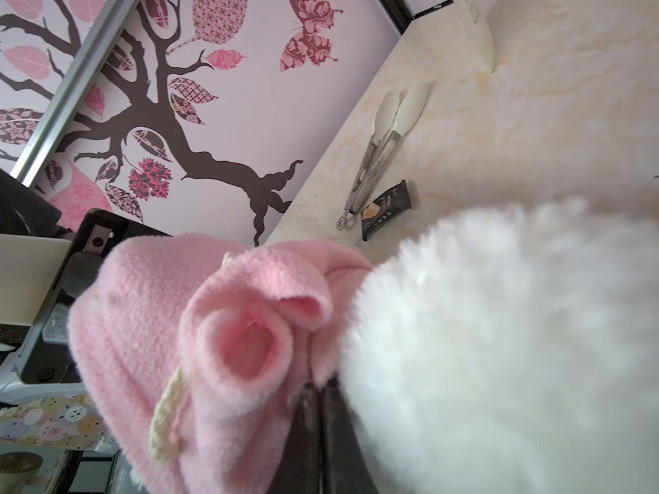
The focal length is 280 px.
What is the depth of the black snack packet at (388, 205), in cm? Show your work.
True size ≈ 7.7 cm
Edges: (361, 226), (408, 191)
Size in pixels = √((408 - 361)² + (226 - 191)²) = 59 px
Depth = focal length × true size / size in pixels = 280 × 7.7 / 59 = 36.5 cm
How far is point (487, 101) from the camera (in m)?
0.352
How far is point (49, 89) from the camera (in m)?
0.490
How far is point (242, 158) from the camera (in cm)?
65.3
